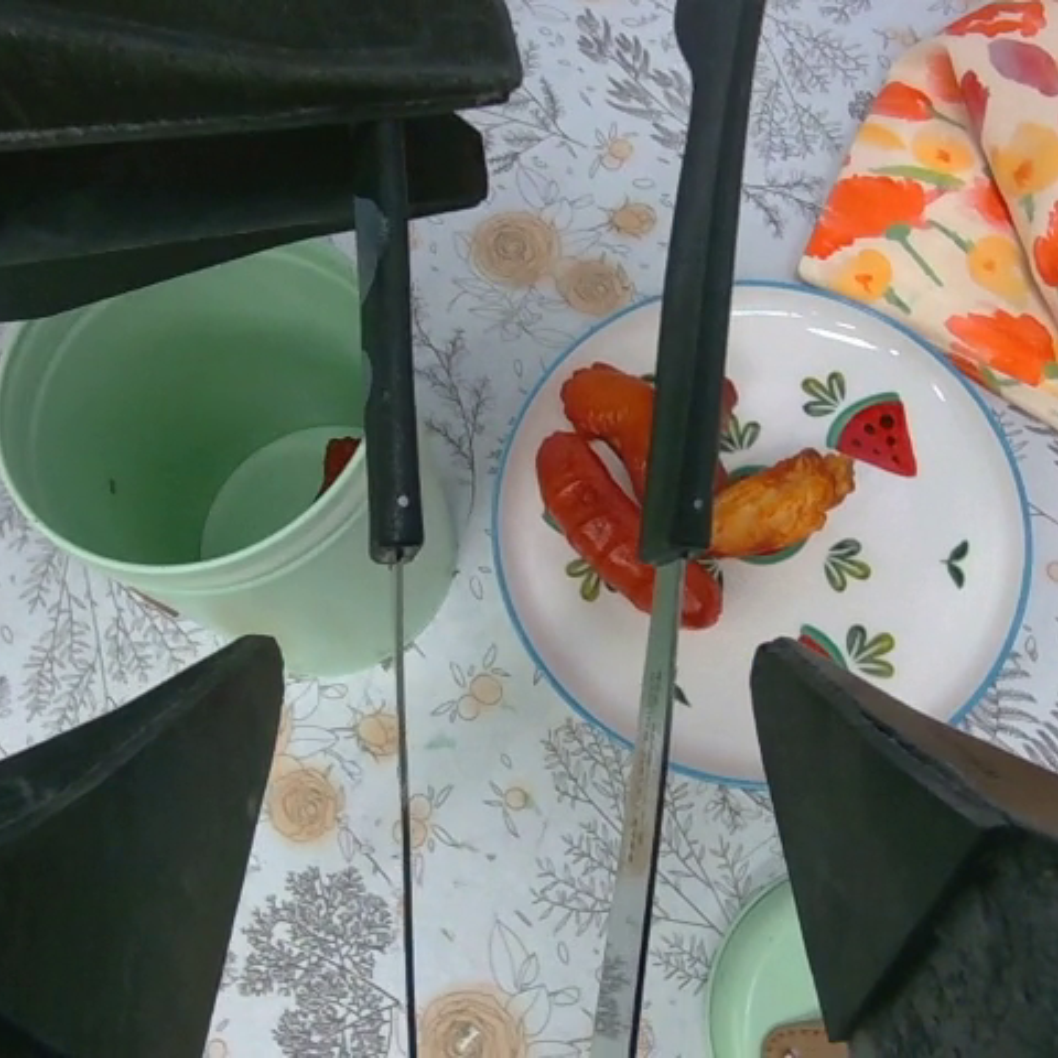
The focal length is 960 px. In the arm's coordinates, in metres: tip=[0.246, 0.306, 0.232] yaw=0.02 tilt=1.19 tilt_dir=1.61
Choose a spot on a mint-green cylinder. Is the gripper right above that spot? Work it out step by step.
Mint-green cylinder: pixel (177, 395)
Spot straight below the gripper: (552, 770)
Gap right in the picture ≈ -0.126 m
Gap up in the picture ≈ 0.121 m
Picture right, in the arm's axes = (cos(yaw), sin(yaw)) = (cos(0.02), sin(0.02)) = (1.000, 0.020)
Picture up, in the arm's axes = (-sin(yaw), cos(yaw)) = (-0.020, 1.000)
Move = gap right × picture right + gap up × picture up = -0.126 × (1.000, 0.020) + 0.121 × (-0.020, 1.000) = (-0.128, 0.118) m
Goal = tip + move = (0.246, 0.306) + (-0.128, 0.118) = (0.118, 0.424) m
Distance to move = √((-0.128)² + 0.118²) = 0.174 m
Lined up (within 0.02 m)? 0.174 ≥ 0.02, so no
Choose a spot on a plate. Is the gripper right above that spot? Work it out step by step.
Plate: pixel (898, 589)
Spot straight below the gripper: (552, 770)
Gap right in the picture ≈ 0.135 m
Gap up in the picture ≈ 0.066 m
Picture right, in the arm's axes = (cos(yaw), sin(yaw)) = (cos(0.02), sin(0.02)) = (1.000, 0.020)
Picture up, in the arm's axes = (-sin(yaw), cos(yaw)) = (-0.020, 1.000)
Move = gap right × picture right + gap up × picture up = 0.135 × (1.000, 0.020) + 0.066 × (-0.020, 1.000) = (0.134, 0.069) m
Goal = tip + move = (0.246, 0.306) + (0.134, 0.069) = (0.380, 0.375) m
Distance to move = √(0.134² + 0.069²) = 0.151 m
Lined up (within 0.02 m)? 0.151 ≥ 0.02, so no
